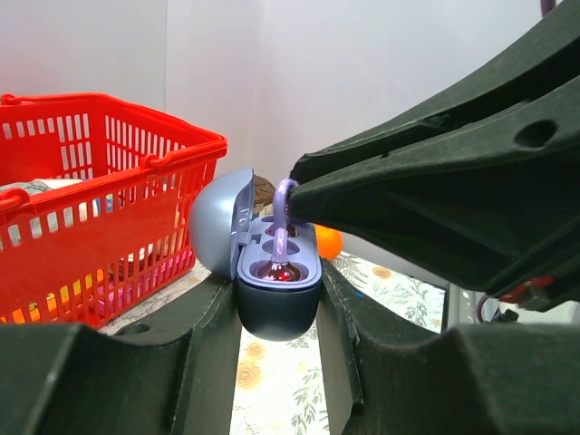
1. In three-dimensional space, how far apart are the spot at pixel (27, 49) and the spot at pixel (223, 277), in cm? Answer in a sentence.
Going straight from the spot at pixel (27, 49) to the spot at pixel (223, 277) covers 66.3 cm.
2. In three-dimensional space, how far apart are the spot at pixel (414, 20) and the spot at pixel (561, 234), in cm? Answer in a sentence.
Going straight from the spot at pixel (414, 20) to the spot at pixel (561, 234) covers 60.6 cm.
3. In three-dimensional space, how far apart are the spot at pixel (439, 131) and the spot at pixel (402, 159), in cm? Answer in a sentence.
Going straight from the spot at pixel (439, 131) to the spot at pixel (402, 159) covers 1.8 cm.
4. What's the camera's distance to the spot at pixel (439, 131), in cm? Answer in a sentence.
In this image, the depth of the spot at pixel (439, 131) is roughly 11.8 cm.
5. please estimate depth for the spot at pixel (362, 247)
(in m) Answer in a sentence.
The spot at pixel (362, 247) sits 0.780 m from the camera.
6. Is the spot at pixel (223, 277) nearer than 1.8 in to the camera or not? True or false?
False
